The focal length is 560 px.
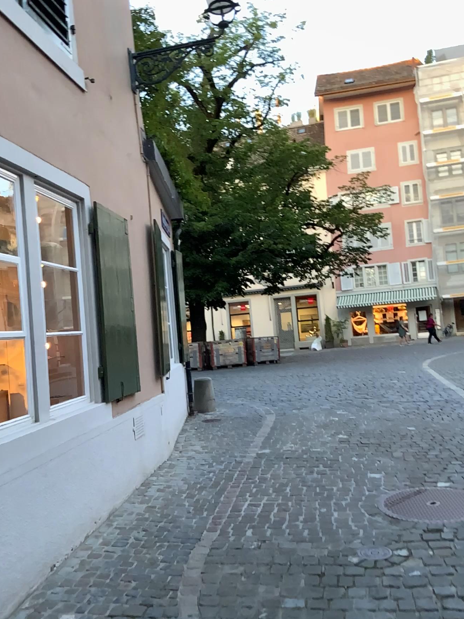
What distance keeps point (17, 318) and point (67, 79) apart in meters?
1.79

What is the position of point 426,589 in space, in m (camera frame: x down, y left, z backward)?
(1.32, -0.92, -2.69)

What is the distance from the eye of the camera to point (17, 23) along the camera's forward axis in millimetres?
3259

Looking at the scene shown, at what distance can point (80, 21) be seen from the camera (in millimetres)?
4360

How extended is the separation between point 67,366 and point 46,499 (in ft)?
2.98

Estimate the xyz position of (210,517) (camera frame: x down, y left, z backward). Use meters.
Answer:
(1.41, 0.14, -3.85)

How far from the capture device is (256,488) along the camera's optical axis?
14.4ft

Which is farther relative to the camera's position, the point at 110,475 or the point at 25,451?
the point at 110,475

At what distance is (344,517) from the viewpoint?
3.65m

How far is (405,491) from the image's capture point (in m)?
3.99

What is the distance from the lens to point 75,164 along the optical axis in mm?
4006

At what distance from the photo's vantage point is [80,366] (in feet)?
12.9

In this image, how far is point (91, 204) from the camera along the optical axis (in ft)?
13.8

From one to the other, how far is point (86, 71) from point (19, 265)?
1.89 m

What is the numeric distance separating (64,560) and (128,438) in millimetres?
1384

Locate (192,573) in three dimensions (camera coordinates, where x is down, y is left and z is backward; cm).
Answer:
(142, 21, -308)

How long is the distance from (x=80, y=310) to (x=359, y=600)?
253 cm

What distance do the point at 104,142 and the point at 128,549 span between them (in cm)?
313

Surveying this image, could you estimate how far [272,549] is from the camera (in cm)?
328
